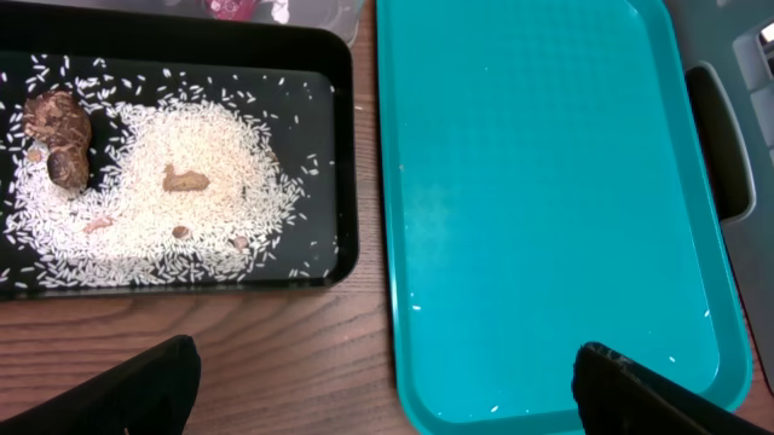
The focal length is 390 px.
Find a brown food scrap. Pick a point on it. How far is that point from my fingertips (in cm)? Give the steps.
Where the fingertips would meet: at (383, 357), depth ≈ 9.5 cm
Brown food scrap: at (59, 134), depth ≈ 23.9 cm
Forward = object depth - fingertip depth = 23.9 - 9.5 = 14.4 cm
Right of the fingertips ≈ -20.1 cm
Down from the fingertips ≈ -8.6 cm
Distance = √(forward² + right² + down²) = √(14.4² + (-20.1)² + (-8.6)²) = 26.2 cm
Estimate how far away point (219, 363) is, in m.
0.259
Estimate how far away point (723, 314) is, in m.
0.333
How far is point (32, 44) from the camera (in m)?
0.269
